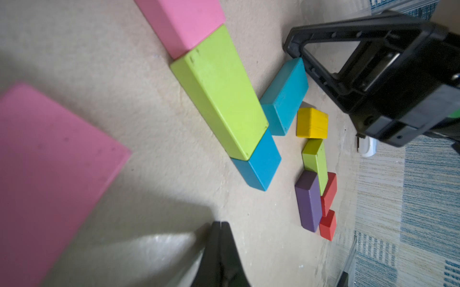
Input: How far from the camera would you say the lime green block at x=209, y=73 is?
[A] 1.4 inches [B] 5.4 inches [C] 10.8 inches [D] 2.7 inches
Output: D
Input: Which object has the greater depth, the teal block at x=281, y=99 or the purple block at x=307, y=185?
[A] the purple block [B] the teal block
Output: A
Input: Please give distance of the pink block at x=182, y=21 from the lime green block at x=209, y=73.
Output: 0.8 inches
Input: Planning a pinch grasp on the lime green block at x=209, y=73: how wide is it?
[A] 1.3 inches [B] 0.7 inches [C] 4.4 inches [D] 2.3 inches
Output: A
